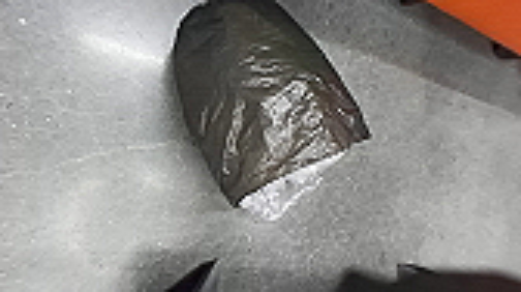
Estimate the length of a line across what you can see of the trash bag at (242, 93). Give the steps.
True span ≈ 22.8 cm
Edges: (186, 123), (320, 52)
Span in pixels = √((320 - 186)² + (123 - 52)²) = 152 px
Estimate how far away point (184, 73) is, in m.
0.41
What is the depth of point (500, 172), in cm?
97.9
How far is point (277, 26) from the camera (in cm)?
42.0
